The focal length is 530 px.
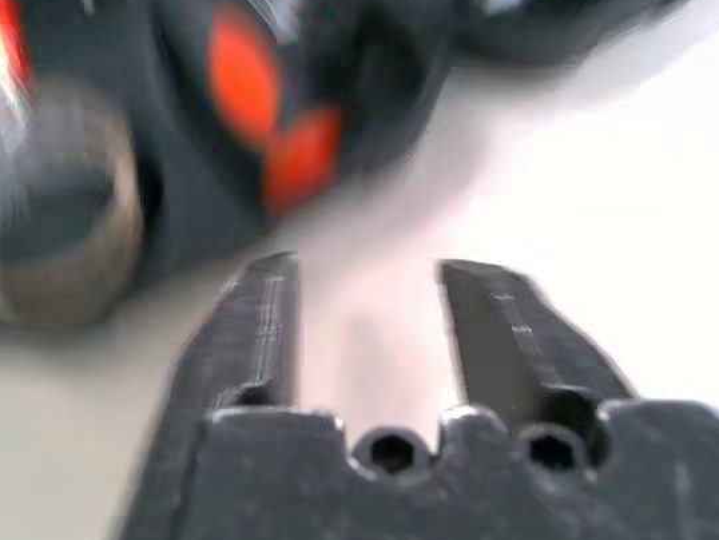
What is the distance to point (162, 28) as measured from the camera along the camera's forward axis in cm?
13.8

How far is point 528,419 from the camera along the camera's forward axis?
0.226 feet

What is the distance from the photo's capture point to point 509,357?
0.242 ft

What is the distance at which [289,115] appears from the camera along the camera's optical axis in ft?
0.44

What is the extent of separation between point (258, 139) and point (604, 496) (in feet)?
0.36

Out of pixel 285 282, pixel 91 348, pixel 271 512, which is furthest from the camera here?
pixel 91 348

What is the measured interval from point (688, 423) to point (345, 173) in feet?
0.32

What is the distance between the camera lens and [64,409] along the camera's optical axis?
0.390ft

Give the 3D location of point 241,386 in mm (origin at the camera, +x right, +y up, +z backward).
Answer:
(-14, -14, -64)

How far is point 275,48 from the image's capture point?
5.26 inches

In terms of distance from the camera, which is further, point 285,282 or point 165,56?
point 165,56

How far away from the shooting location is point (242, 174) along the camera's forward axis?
13.6 centimetres

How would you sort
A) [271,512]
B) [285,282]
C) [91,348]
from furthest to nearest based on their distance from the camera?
[91,348] → [285,282] → [271,512]

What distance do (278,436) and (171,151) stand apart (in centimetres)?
9.9

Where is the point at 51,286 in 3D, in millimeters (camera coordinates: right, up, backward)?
(-78, -4, -128)

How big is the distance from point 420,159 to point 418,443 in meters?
0.10

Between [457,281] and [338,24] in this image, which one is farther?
[338,24]

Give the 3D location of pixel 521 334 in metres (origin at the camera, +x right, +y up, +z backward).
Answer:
(0.022, -0.009, -0.074)

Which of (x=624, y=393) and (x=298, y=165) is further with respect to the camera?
(x=298, y=165)

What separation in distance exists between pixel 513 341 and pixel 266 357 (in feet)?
0.11

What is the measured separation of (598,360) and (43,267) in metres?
0.12

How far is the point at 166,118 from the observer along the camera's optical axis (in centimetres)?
13.5

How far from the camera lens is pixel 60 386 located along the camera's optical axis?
0.12 m
